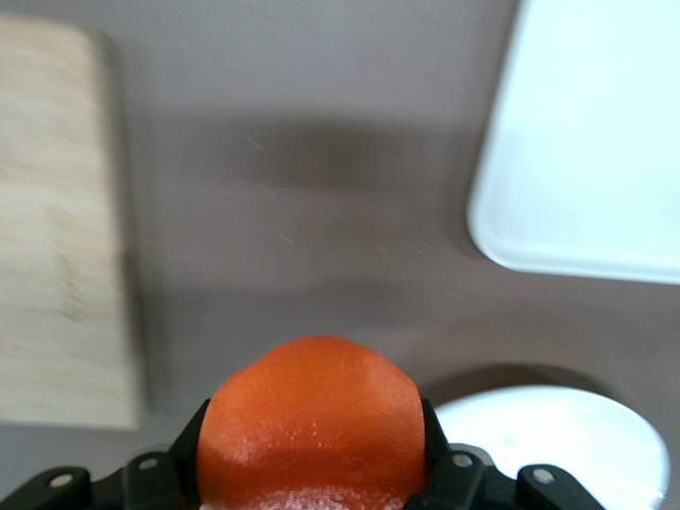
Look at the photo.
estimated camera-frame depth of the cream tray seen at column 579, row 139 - 9 inches
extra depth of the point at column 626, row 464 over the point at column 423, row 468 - 8 inches
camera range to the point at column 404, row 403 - 5 inches
